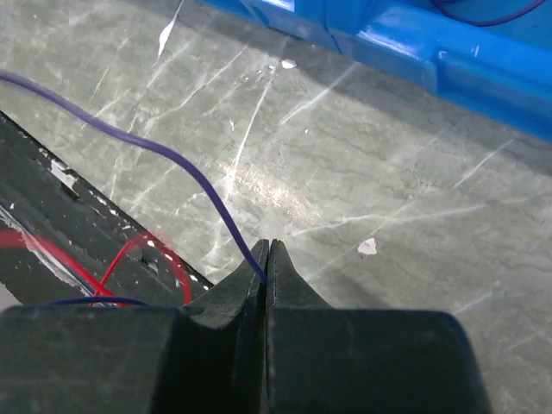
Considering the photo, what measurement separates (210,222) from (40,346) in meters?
0.177

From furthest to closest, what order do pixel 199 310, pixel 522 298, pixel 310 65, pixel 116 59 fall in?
pixel 116 59 → pixel 310 65 → pixel 522 298 → pixel 199 310

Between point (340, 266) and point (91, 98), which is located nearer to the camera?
point (340, 266)

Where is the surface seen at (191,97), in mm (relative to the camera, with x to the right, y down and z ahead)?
(-56, -66, 207)

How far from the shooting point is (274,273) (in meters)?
0.101

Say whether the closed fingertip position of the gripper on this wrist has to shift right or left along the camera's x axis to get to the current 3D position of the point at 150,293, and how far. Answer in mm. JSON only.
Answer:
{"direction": "left", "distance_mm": 83}

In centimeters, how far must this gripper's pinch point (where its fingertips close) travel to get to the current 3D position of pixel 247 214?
5.2

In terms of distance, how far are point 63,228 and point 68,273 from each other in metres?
0.034

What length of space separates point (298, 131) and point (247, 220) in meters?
0.058

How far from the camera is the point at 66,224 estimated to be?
0.250 meters

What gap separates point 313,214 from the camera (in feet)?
0.599

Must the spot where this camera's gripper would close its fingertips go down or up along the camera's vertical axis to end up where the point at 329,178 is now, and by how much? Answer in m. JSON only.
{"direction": "up", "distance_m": 0.032}

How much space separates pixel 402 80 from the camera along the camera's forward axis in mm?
163

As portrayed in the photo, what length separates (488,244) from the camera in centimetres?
15.3

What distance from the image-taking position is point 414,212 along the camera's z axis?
16.4 centimetres

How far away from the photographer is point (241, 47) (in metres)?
0.193

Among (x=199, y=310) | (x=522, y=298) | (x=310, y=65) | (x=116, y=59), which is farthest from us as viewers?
(x=116, y=59)

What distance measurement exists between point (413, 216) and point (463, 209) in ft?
0.073

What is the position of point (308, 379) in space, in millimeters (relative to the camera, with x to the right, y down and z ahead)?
(2, 15, 30)

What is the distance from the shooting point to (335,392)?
1.14 inches

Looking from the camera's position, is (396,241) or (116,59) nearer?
(396,241)

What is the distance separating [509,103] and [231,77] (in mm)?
141

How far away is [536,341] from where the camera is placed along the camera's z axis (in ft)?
0.486

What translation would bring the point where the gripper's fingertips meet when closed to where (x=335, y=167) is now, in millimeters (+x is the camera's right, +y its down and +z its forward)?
(33, -38, 28)

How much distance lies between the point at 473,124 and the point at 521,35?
0.039 meters

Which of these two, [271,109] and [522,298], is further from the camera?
[271,109]

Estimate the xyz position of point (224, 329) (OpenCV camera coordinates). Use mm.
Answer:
(-7, 16, 43)
